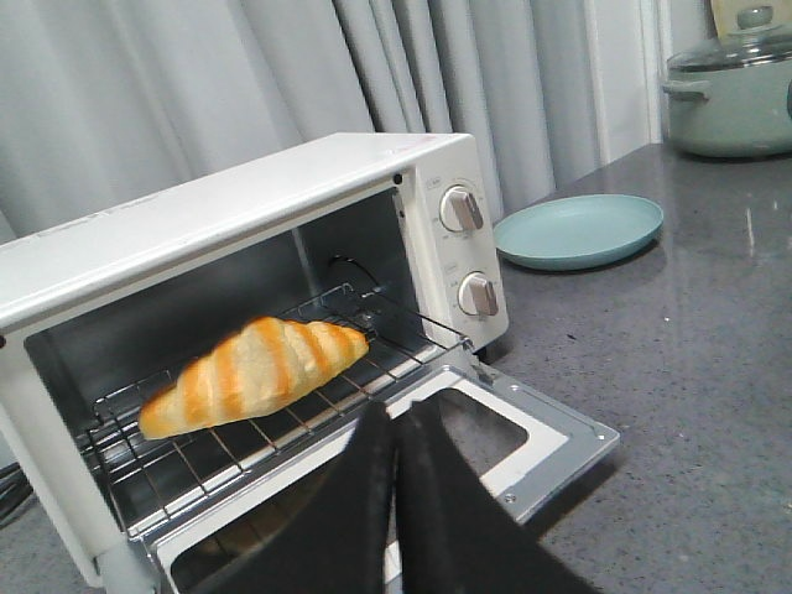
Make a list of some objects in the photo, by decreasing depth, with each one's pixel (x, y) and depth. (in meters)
1. green cooking pot: [730, 95], 0.828 m
2. light blue plate: [590, 230], 0.751 m
3. croissant: [265, 368], 0.379 m
4. white toaster oven: [115, 516], 0.360 m

